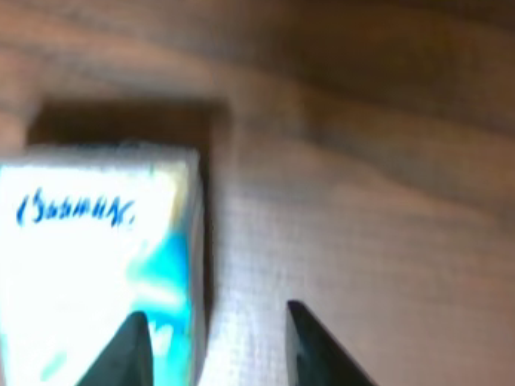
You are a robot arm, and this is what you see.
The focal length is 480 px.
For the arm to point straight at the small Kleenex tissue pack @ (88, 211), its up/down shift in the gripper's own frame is 17 millimetres up.
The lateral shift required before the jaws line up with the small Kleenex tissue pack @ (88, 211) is 27 millimetres to the left.
